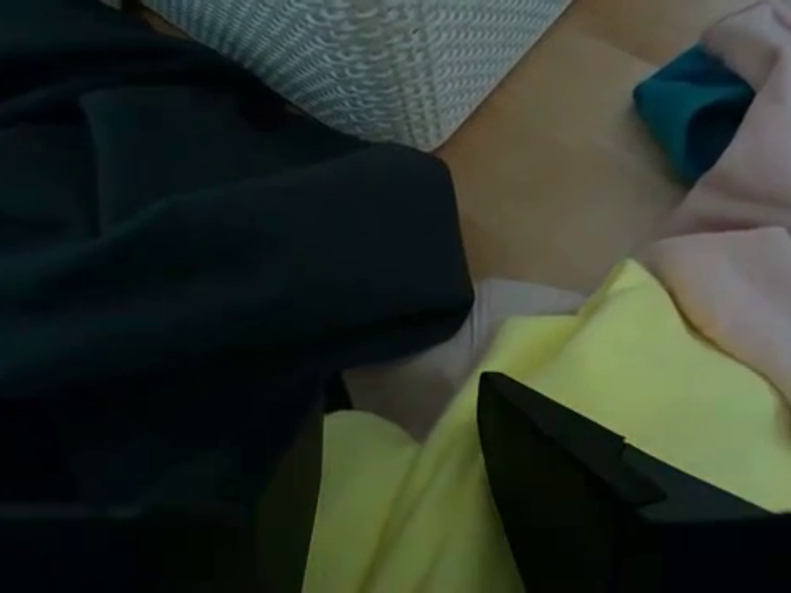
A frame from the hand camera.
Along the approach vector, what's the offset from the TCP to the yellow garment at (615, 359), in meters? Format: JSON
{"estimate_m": 0.012}
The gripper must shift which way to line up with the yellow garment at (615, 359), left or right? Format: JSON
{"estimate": "right"}
